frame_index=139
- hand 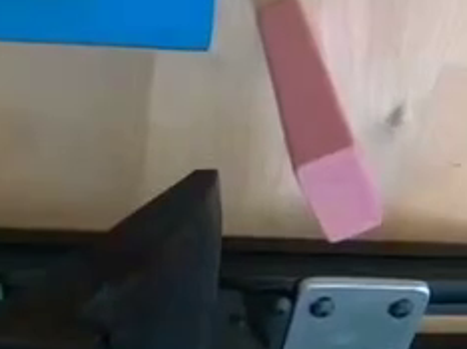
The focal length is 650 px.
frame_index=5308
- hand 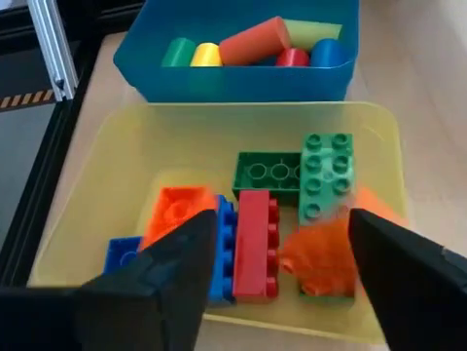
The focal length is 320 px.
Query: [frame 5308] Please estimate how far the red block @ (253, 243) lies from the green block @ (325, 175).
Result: Approximately 5.7 cm.
